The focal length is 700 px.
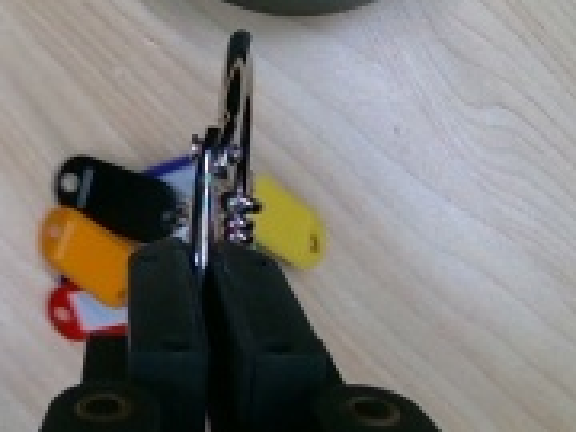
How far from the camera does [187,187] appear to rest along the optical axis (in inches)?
9.38

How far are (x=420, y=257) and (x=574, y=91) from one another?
81 millimetres

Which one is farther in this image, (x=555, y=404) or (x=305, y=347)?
(x=555, y=404)

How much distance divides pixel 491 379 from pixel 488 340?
15mm

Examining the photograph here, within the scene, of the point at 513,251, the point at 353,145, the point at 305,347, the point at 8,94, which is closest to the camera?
the point at 305,347

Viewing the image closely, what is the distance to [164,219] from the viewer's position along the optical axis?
23.5 cm

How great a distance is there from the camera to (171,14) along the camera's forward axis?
24.0 cm

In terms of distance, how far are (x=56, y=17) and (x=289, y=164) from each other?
95mm

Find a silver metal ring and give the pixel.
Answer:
(203, 209)

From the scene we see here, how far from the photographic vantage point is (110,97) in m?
0.237

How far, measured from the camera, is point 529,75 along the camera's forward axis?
0.909 ft

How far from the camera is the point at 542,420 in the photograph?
0.291 m

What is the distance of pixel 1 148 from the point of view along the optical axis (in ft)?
0.747

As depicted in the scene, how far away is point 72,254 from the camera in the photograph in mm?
228

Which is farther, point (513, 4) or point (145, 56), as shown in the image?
point (513, 4)

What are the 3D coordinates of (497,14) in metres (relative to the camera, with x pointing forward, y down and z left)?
(0.272, -0.070, -0.071)

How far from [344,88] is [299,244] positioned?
58mm

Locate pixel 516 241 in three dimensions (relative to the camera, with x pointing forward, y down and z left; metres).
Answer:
(0.281, 0.010, -0.082)
